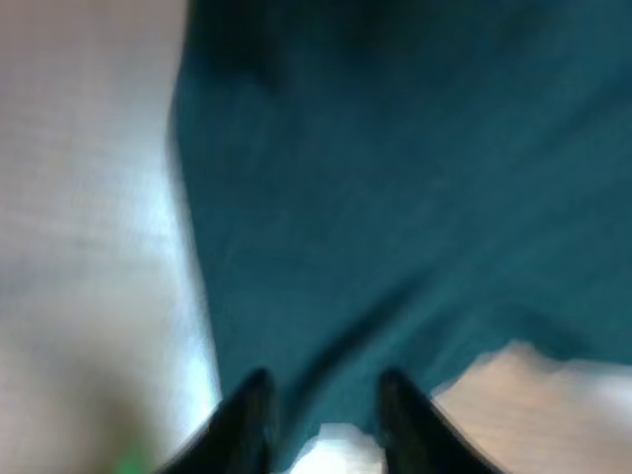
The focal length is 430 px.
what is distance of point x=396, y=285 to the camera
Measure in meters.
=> Close to 0.195 m.
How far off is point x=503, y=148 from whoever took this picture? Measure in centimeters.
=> Roughly 17.4 cm from the viewpoint.
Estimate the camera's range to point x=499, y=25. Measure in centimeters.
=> Point x=499, y=25 sits about 15.4 cm away.
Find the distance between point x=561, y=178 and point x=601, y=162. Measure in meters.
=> ~0.019 m
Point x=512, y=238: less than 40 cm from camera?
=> Yes
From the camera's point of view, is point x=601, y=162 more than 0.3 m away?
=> No
